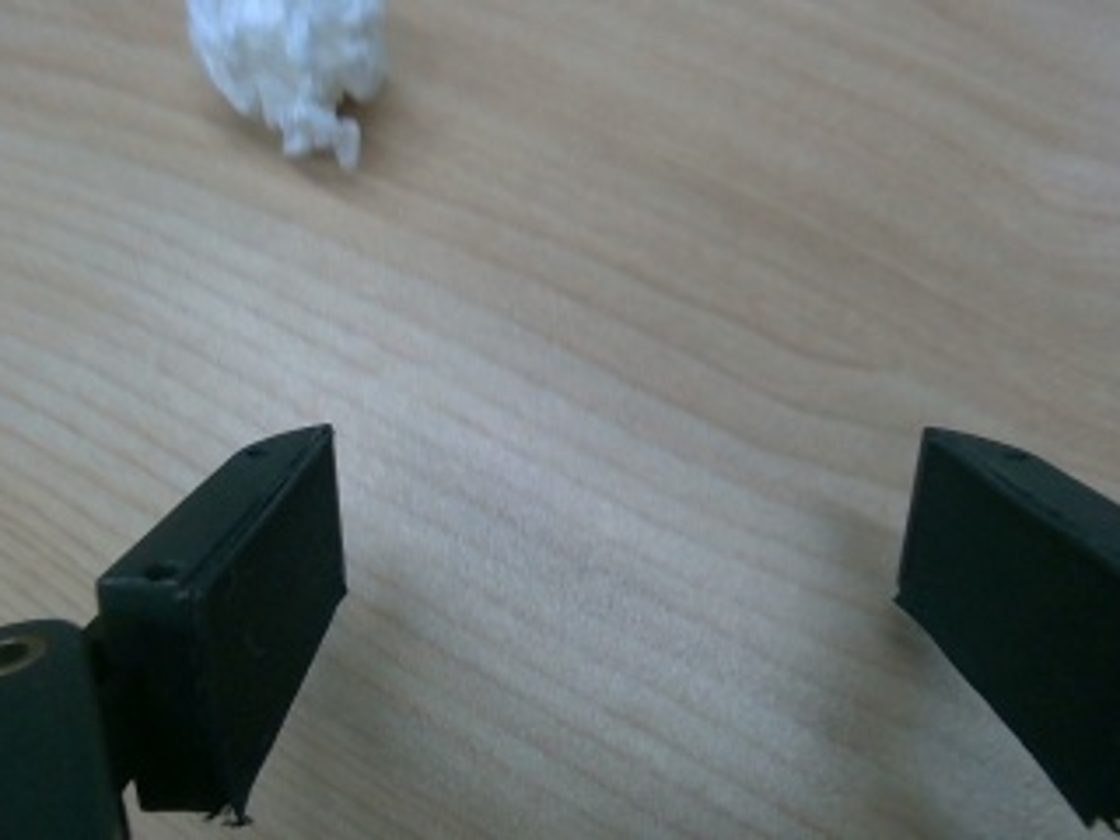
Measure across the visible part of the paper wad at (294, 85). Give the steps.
Physical size ≈ 3.1 cm
Edge pixels: (215, 85), (379, 85)
Size in the image = 379 - 215 = 164 px
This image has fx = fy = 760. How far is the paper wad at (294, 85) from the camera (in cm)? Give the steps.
Distance from the camera = focal length × physical size / size in the image = 760 × 3.1 / 164 = 14.4 cm
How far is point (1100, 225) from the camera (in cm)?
14.3
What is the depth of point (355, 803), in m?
0.107
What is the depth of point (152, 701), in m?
0.064
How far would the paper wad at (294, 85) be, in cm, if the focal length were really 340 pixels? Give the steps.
Distance from the camera = focal length × physical size / size in the image = 340 × 3.1 / 164 = 6.4 cm
